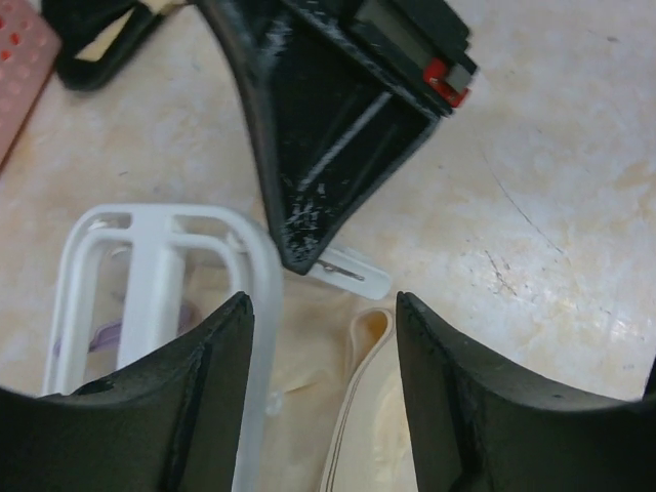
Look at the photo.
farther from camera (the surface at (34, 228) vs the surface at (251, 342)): the surface at (34, 228)
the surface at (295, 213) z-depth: 16.5 cm
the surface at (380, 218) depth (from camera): 29.0 cm
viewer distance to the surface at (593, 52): 31.2 cm
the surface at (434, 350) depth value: 9.5 cm
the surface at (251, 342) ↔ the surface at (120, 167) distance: 23.4 cm
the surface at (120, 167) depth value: 31.9 cm
